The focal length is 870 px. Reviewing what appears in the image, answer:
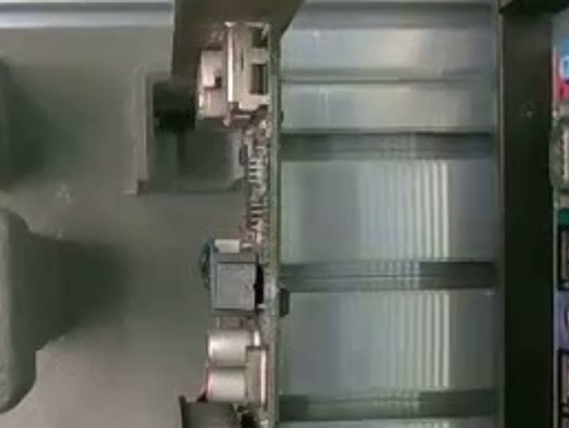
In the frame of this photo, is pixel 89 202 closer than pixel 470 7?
Yes

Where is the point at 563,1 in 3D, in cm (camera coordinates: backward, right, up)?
(-25.3, 7.5, 5.7)

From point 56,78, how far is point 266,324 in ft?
0.464

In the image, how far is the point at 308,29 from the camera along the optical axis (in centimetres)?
27.4

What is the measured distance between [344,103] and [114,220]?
0.079 metres

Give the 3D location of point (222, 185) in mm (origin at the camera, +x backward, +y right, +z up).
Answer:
(-254, -18, 8)

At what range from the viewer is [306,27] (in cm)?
27.4

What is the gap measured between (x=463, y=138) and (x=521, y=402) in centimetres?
8.1

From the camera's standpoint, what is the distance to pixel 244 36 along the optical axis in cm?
14.3

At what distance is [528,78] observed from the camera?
0.263 m

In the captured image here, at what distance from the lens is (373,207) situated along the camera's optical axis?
273 mm

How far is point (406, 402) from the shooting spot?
0.271m

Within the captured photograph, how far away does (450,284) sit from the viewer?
27.4 centimetres

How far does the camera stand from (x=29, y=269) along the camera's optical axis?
12.1cm

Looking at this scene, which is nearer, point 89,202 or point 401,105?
point 89,202

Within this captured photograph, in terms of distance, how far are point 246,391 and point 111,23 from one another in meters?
0.152
